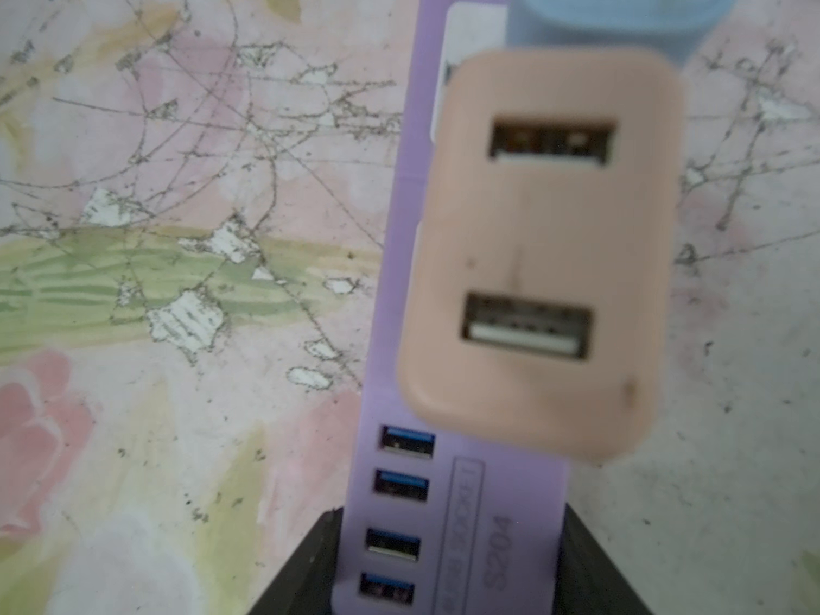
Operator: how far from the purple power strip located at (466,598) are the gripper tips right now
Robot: About 1.9 centimetres
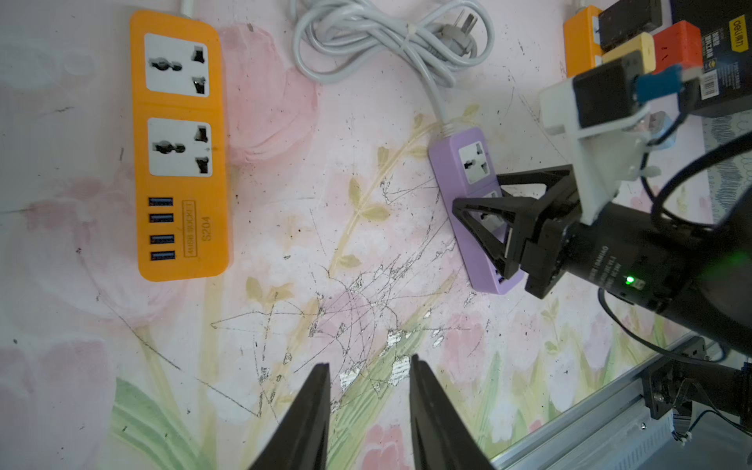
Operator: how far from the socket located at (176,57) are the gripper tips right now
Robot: About 21.1 centimetres
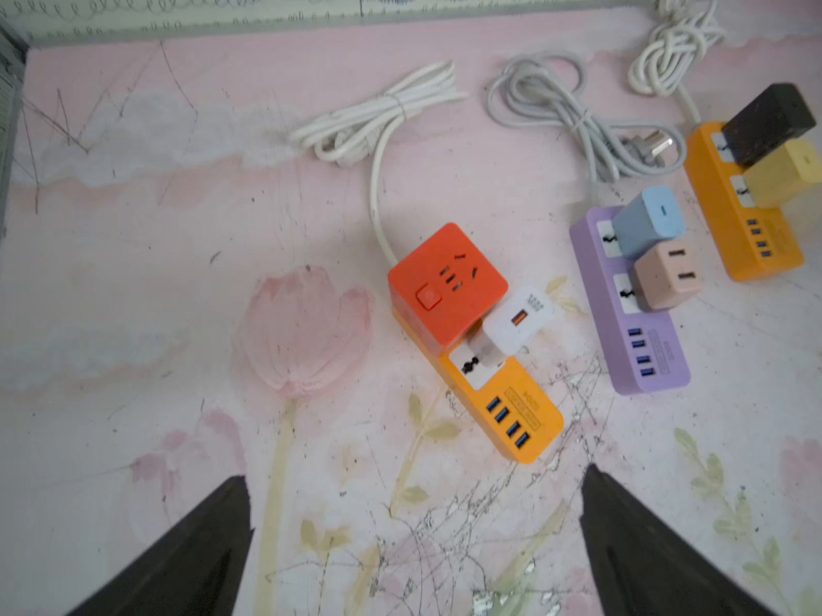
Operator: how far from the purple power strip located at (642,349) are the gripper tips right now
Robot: About 26.4 centimetres
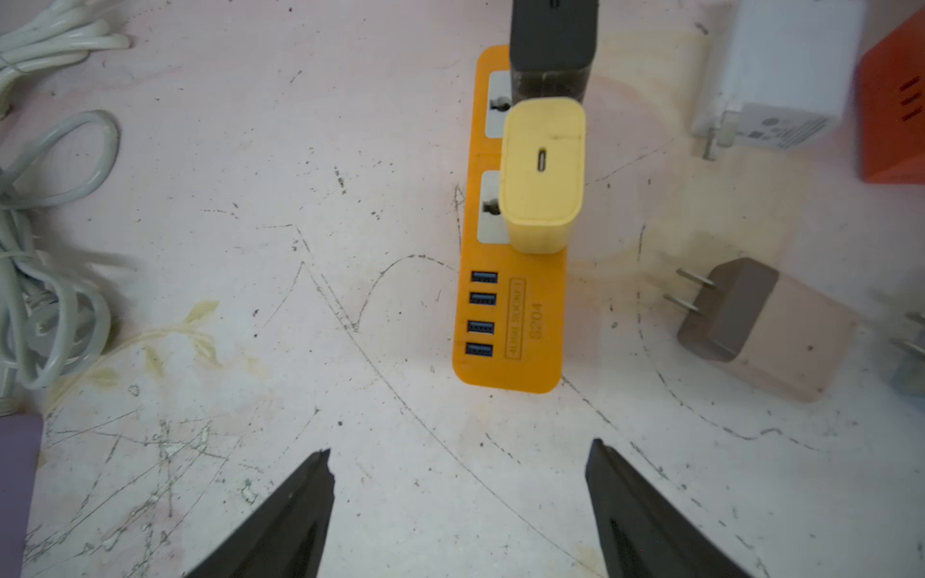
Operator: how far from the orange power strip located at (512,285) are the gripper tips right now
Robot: About 7.7 centimetres
